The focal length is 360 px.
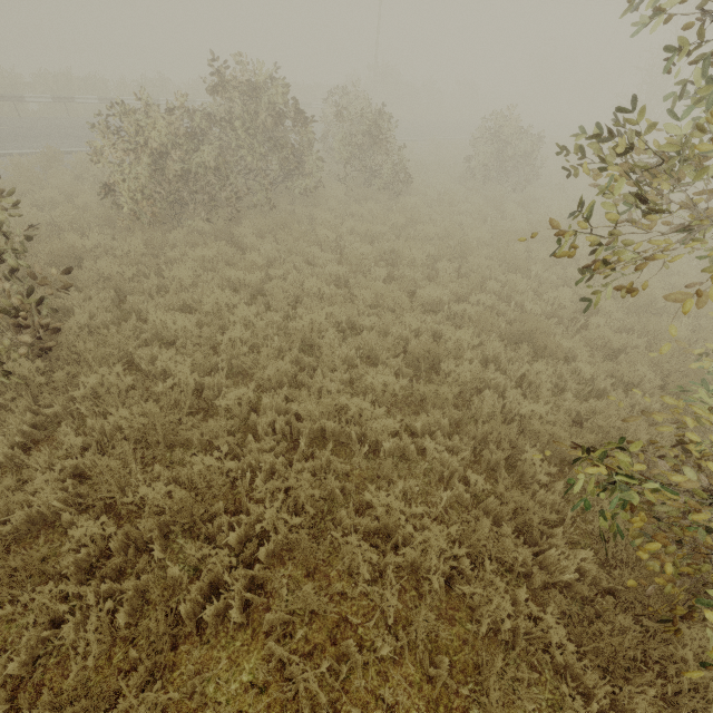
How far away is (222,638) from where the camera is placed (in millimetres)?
3211

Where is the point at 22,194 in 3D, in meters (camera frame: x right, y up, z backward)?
(-9.52, 4.63, -10.17)

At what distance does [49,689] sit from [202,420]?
2799 mm

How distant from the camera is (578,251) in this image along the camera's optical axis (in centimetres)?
1028

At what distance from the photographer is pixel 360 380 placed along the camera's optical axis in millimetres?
5492

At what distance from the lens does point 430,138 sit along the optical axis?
21.3m

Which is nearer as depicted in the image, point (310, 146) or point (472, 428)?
point (472, 428)

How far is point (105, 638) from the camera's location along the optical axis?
2.85 m

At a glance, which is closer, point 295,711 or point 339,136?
point 295,711

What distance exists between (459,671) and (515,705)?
466 millimetres

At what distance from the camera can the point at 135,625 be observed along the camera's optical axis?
3229 millimetres

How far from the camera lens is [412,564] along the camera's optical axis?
12.2ft

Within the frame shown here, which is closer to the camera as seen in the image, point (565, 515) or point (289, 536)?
point (289, 536)

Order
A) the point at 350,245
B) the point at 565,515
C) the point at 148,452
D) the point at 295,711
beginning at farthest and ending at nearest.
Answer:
the point at 350,245, the point at 148,452, the point at 565,515, the point at 295,711

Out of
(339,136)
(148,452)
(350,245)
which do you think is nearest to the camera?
(148,452)

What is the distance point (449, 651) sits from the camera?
3.29 meters

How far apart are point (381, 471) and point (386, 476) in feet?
0.25

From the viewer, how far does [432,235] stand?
984 cm

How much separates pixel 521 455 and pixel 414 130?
25.8 metres

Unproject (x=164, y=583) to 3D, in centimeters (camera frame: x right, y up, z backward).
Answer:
(-188, -222, -350)

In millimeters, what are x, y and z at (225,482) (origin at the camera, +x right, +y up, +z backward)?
(-1594, -1539, -4340)
